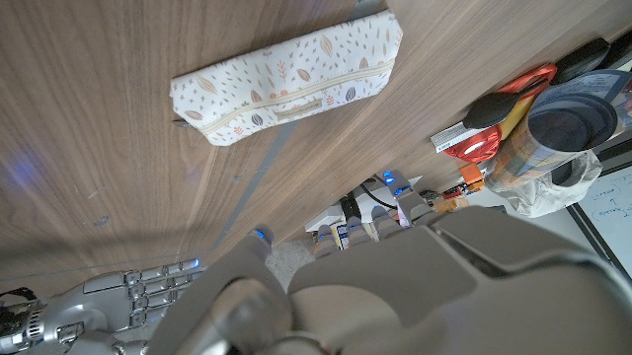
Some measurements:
the pen bag at (286, 84) depth from viewpoint (centimetres) = 20
the spot at (568, 122) depth from viewpoint (centimetres) = 50
the spot at (474, 108) depth from viewpoint (centimetres) = 42
the spot at (289, 262) depth from viewpoint (centimetres) = 107
